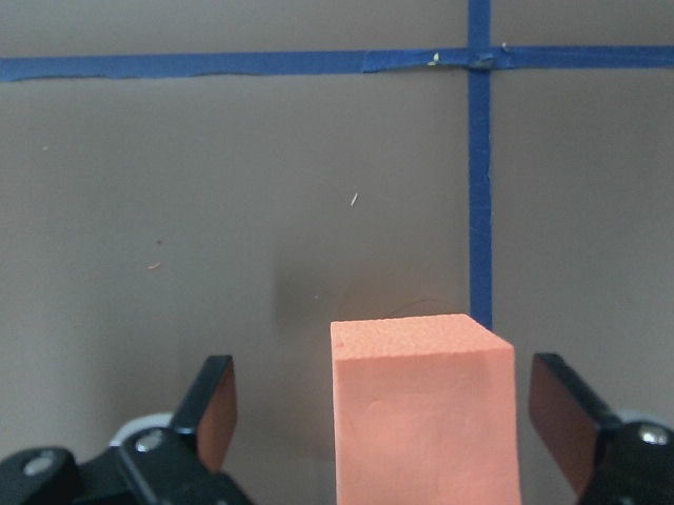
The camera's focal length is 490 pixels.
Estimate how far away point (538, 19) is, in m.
0.21
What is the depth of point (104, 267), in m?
0.21
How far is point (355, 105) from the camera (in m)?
0.21
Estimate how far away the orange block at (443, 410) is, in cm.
15.6
